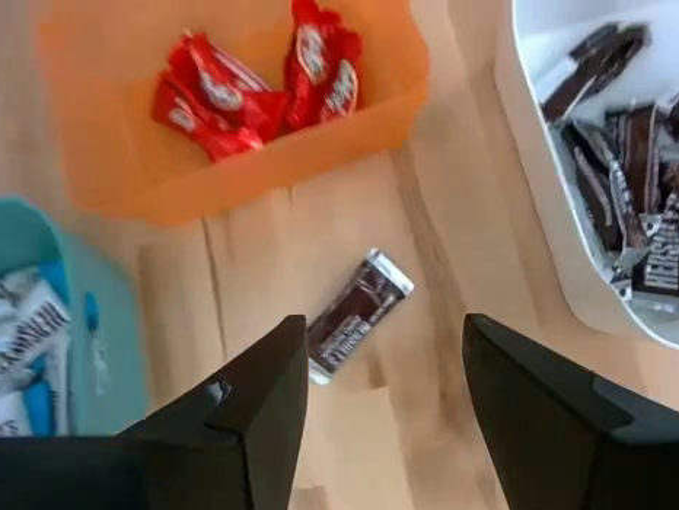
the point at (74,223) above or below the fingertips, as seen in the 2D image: above
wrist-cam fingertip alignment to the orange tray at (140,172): 6 inches to the left / 0 inches up
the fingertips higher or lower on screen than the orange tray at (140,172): lower
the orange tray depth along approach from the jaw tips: 8 inches
